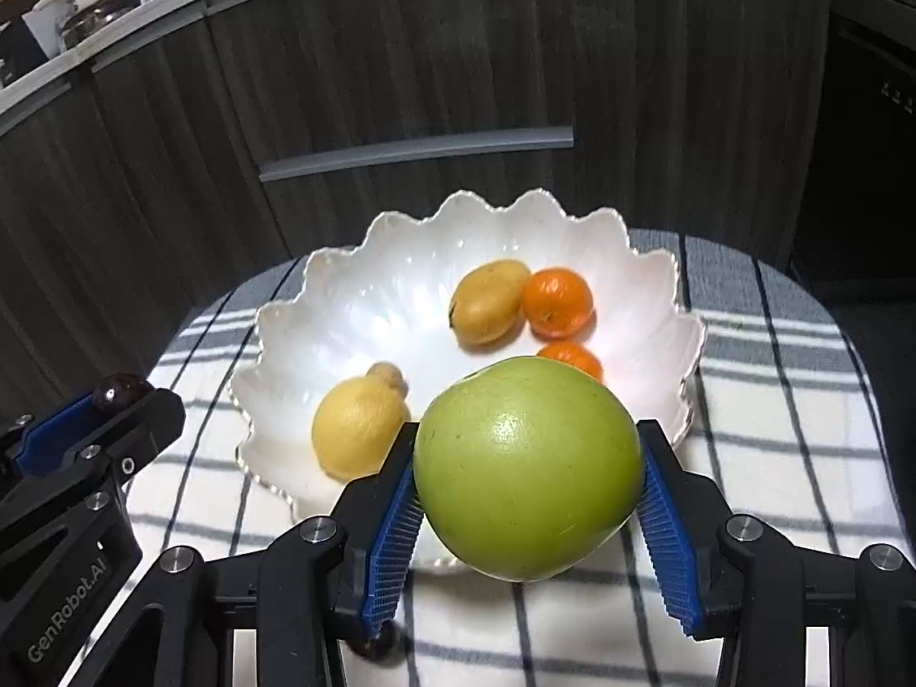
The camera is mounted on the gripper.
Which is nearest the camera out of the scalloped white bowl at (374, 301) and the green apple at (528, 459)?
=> green apple
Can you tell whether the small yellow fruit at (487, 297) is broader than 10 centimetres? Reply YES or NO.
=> NO.
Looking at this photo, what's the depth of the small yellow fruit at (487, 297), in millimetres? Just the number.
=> 337
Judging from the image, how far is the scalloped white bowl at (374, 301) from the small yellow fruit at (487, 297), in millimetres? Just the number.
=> 97
